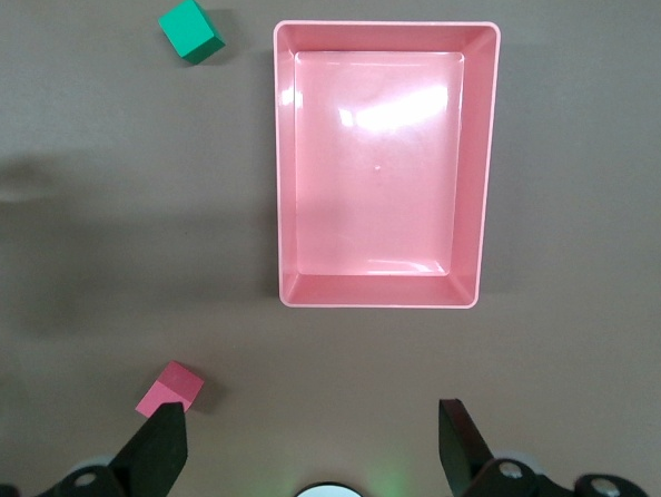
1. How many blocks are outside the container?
There are two blocks outside the container.
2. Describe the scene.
An empty, glossy pink rectangular container sits on a plain grey surface, with a green block to its upper left and a pink block to its lower left. Two black gripper fingers reach in from the bottom edge, with a pale rounded object partly visible between them.
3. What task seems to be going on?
The robot gripper seems to be picking up blocks, possibly to put them in the container.
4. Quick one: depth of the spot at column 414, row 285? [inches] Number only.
22.8
